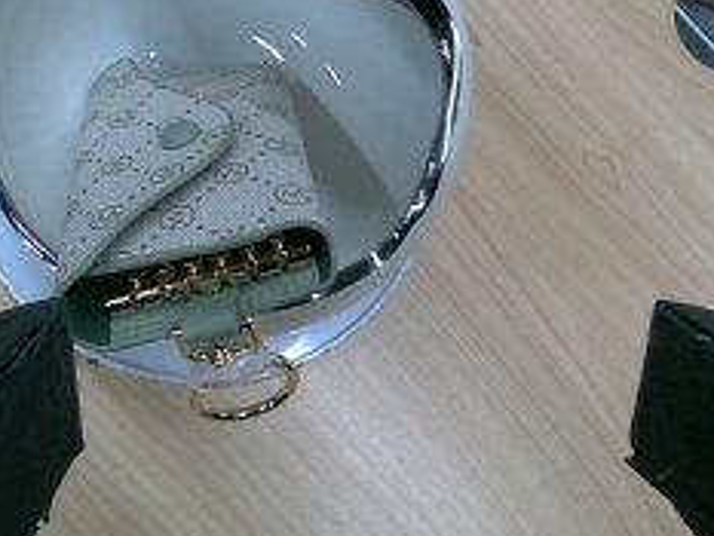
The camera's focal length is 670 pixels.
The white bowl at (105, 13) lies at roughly 19.7 cm from the camera.
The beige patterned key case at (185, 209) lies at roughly 15.0 cm from the camera.
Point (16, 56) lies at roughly 17.6 cm from the camera.
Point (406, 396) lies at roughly 25.0 cm from the camera.
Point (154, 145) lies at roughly 16.5 cm from the camera.
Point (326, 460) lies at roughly 23.8 cm from the camera.
